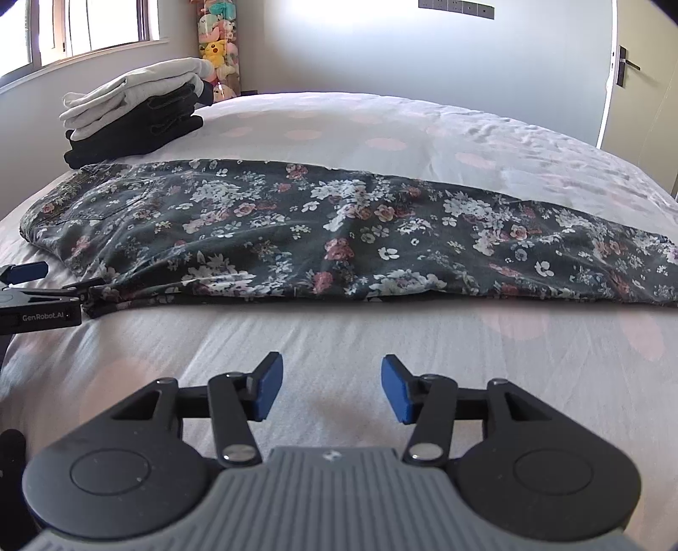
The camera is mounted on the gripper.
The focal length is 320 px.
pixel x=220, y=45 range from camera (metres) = 1.523
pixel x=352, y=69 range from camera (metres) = 1.615
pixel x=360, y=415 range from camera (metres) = 0.151
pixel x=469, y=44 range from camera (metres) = 1.285
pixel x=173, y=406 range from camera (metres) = 0.071
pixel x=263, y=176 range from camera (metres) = 0.351
